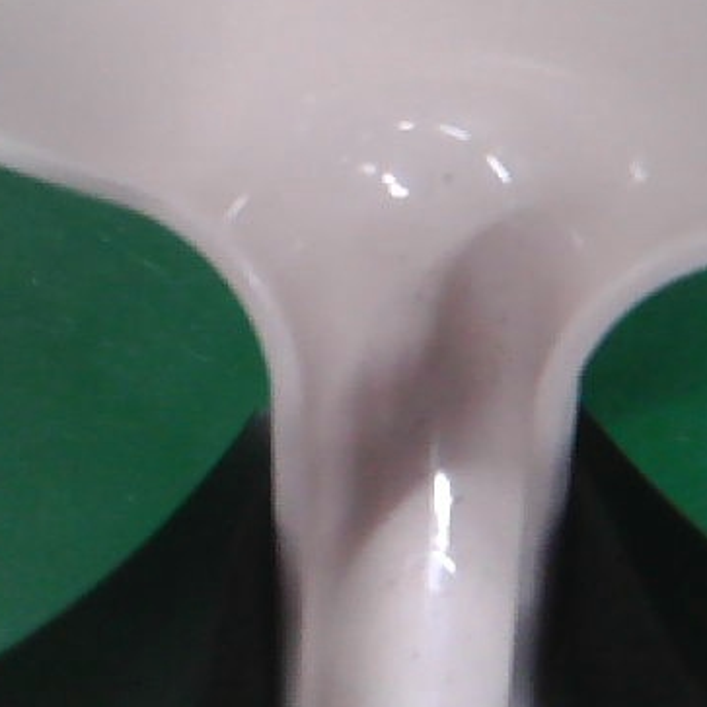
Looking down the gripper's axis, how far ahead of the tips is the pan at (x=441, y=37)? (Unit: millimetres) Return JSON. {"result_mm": 15}
